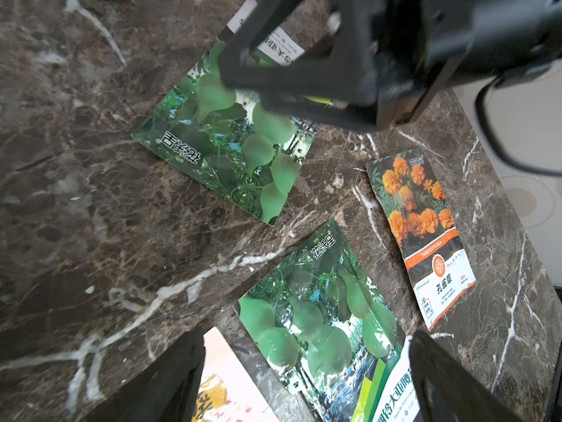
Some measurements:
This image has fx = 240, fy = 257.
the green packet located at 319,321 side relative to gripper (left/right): Right.
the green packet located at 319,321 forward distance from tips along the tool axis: 0.070m.
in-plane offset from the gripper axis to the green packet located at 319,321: Right 0.013m and down 0.072m.
